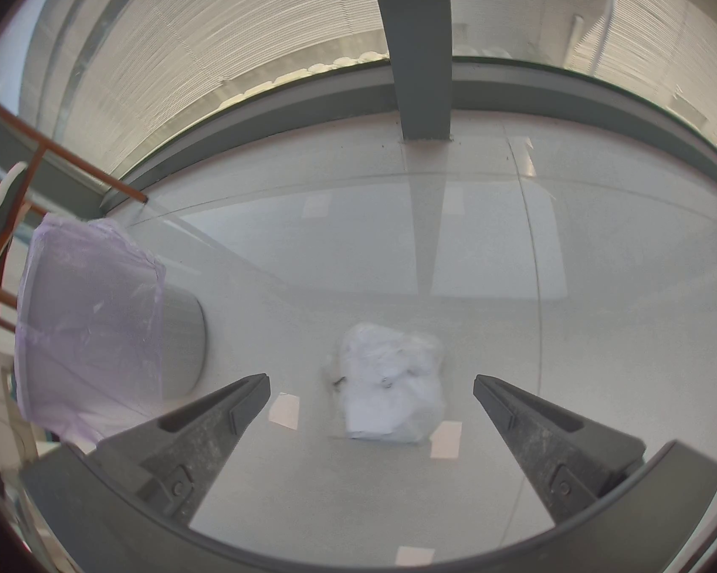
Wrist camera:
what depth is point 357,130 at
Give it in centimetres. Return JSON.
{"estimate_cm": 29.4}
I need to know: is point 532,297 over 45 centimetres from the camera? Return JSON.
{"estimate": false}
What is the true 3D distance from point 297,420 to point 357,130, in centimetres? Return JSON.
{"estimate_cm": 40.2}
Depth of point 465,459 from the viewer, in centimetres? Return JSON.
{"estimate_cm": 16.3}
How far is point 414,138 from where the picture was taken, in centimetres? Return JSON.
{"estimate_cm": 25.7}
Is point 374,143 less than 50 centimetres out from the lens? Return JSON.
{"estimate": true}
